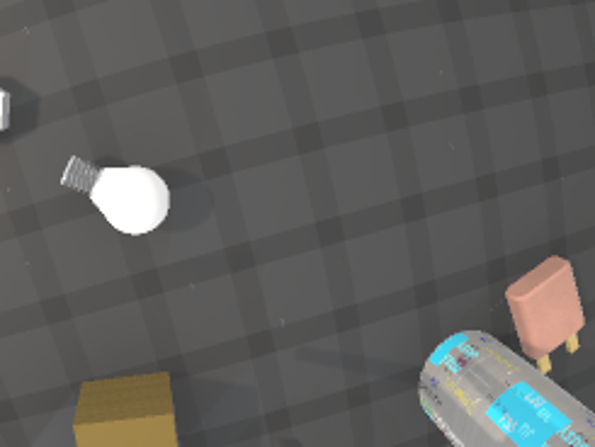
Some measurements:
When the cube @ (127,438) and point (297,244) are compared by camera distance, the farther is point (297,244).
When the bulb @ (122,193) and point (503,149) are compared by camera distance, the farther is point (503,149).
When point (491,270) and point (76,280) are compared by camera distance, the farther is point (491,270).
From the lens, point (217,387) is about 26.9 centimetres away.
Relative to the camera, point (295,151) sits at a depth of 25.9 centimetres.
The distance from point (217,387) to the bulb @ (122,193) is 10.9 centimetres.
